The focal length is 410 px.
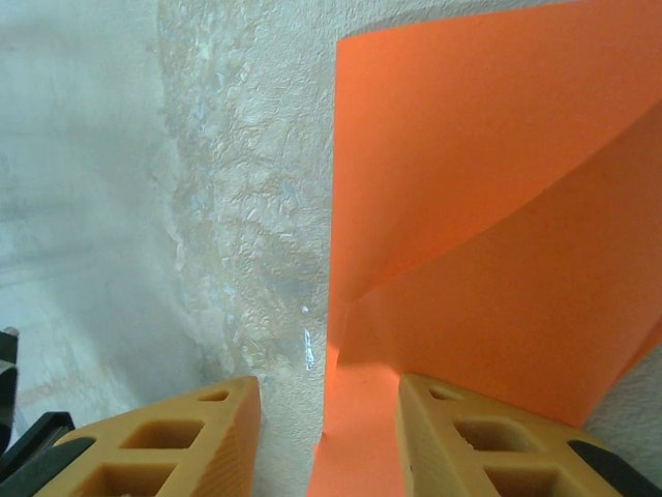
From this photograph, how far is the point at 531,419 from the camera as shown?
0.070m

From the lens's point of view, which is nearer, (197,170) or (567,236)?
(567,236)

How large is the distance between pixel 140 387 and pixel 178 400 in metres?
0.162

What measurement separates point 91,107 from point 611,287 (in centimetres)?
21.0

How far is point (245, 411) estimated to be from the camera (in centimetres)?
8.0

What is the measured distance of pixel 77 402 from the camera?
32.1cm

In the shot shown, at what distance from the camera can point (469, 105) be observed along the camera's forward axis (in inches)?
2.73

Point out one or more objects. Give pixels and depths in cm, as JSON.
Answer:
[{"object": "folded paper", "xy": [497, 208], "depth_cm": 7.0}]

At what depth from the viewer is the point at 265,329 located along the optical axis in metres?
0.127

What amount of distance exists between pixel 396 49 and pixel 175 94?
0.289 ft

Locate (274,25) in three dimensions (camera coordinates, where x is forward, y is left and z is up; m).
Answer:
(0.099, 0.013, 0.054)

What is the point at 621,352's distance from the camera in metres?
0.062

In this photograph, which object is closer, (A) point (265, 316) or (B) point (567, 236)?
(B) point (567, 236)

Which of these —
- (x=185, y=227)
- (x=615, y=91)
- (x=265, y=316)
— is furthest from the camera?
(x=185, y=227)

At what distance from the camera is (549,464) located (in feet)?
0.191

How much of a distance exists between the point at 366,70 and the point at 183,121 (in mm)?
78

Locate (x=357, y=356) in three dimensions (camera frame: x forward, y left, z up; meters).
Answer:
(0.098, -0.007, -0.027)

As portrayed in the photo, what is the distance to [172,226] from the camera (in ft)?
0.508
